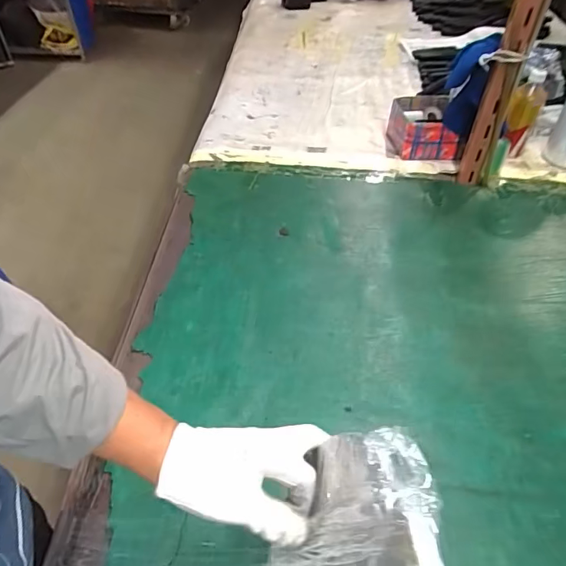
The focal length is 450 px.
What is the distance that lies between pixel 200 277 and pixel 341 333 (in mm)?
245

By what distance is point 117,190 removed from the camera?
215.7 centimetres

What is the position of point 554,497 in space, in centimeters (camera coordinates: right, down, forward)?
(30.5, 24.1, 51.0)

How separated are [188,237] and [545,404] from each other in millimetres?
602

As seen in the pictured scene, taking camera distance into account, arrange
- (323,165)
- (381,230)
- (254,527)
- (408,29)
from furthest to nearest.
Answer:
1. (408,29)
2. (323,165)
3. (381,230)
4. (254,527)

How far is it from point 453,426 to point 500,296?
0.248 m

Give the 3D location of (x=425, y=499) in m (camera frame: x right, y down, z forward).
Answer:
(0.072, 0.110, 0.230)

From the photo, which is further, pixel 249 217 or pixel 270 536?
pixel 249 217

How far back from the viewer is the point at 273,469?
0.352 metres

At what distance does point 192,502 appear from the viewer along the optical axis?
0.346 metres

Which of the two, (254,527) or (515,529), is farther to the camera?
(515,529)

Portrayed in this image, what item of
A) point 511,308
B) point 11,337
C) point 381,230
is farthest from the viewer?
point 381,230

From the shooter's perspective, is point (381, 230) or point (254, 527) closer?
point (254, 527)

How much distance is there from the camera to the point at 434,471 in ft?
1.762

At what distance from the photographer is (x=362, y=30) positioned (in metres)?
1.367

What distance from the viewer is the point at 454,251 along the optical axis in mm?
771

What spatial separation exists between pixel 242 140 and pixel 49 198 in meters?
1.374

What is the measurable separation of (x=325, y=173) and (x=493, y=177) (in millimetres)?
326

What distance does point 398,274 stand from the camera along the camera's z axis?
0.750 m

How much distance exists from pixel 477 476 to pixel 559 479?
0.092 m

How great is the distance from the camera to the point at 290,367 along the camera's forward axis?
64.2 centimetres

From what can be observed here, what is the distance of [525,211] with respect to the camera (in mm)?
828

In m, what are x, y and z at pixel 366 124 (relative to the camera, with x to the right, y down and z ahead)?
(0.193, -0.368, 1.050)
